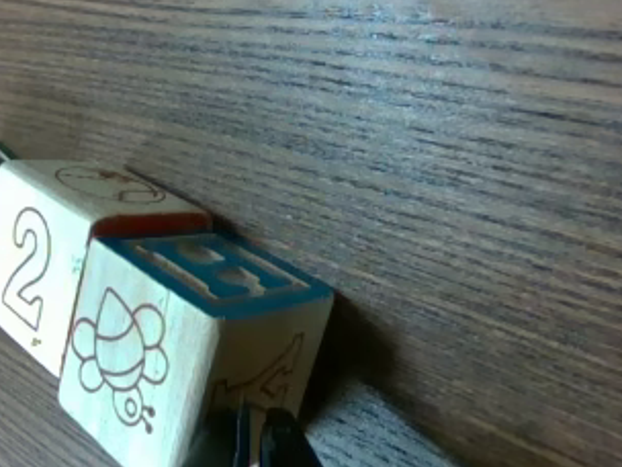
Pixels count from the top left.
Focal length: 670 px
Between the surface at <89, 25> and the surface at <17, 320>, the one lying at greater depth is the surface at <89, 25>.
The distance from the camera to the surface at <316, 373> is 11.5 cm.
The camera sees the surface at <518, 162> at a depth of 9.4 cm.
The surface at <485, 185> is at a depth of 9.7 cm.
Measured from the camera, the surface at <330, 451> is 11.5 cm away.
